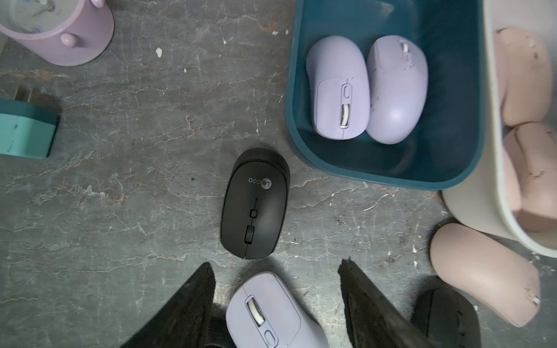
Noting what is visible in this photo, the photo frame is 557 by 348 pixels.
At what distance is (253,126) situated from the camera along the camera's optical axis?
0.698ft

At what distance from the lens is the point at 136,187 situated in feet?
0.641

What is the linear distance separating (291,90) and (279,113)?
0.217ft

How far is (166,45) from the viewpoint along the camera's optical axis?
21.7 cm

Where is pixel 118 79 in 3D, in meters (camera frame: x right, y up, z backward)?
(-0.170, 0.087, -0.208)

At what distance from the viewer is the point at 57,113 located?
7.72 inches

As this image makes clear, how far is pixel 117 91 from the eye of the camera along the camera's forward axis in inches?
8.11

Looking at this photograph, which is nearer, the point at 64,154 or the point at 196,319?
the point at 196,319

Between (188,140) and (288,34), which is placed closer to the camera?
(188,140)

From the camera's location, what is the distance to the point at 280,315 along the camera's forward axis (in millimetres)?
163

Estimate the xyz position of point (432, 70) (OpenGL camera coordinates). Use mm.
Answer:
(167, 96, -210)

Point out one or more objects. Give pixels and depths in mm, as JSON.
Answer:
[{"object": "loose lavender mouse", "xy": [271, 313], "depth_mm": 163}, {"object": "teal plastic tub", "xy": [451, 90], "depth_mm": 185}, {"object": "grey stone-look table", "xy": [120, 210], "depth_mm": 191}]

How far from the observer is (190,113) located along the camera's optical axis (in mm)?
209

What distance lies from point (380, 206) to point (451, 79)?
13.3cm

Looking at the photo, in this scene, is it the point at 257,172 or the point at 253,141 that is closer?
the point at 257,172

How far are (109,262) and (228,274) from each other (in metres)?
0.112

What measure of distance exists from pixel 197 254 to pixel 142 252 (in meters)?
0.052

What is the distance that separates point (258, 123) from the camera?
213 millimetres
